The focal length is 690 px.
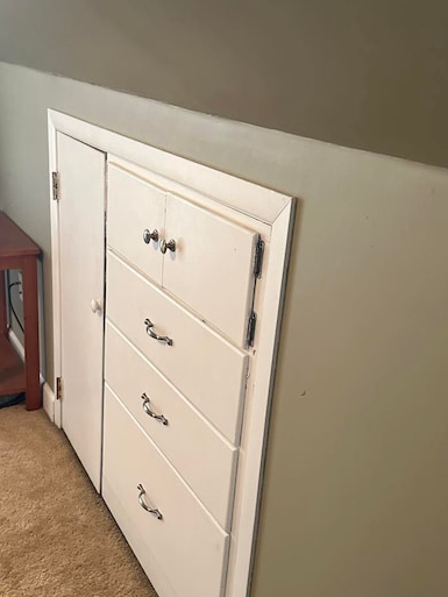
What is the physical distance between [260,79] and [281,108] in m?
0.06

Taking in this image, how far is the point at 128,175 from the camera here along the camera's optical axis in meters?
1.64

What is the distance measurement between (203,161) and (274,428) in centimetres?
52

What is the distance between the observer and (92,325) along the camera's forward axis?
200cm

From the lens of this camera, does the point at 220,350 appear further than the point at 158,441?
No

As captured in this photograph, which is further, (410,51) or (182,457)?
(182,457)

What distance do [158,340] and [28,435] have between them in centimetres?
105

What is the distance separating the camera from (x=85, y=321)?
6.74 ft

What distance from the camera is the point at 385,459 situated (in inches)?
38.1

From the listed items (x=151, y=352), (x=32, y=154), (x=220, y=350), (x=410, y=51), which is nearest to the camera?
(x=410, y=51)

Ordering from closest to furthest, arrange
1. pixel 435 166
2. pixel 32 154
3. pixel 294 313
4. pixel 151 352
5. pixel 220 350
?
pixel 435 166 < pixel 294 313 < pixel 220 350 < pixel 151 352 < pixel 32 154

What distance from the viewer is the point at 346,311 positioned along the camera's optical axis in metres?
1.02

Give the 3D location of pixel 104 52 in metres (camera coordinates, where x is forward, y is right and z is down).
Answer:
(1.46, -0.25, -0.52)

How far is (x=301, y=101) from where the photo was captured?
0.97 m

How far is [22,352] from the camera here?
283cm

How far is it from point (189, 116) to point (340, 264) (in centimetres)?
51

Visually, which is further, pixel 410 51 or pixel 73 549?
pixel 73 549

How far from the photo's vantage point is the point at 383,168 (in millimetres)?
927

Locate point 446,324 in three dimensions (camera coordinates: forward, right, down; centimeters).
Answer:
(86, 27, 3)

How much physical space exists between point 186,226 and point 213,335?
0.23 metres

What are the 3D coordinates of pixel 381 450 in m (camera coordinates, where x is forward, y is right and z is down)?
(0.97, 0.22, 0.21)

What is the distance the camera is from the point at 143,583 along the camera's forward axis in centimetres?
178

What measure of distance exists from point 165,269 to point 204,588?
27.5 inches
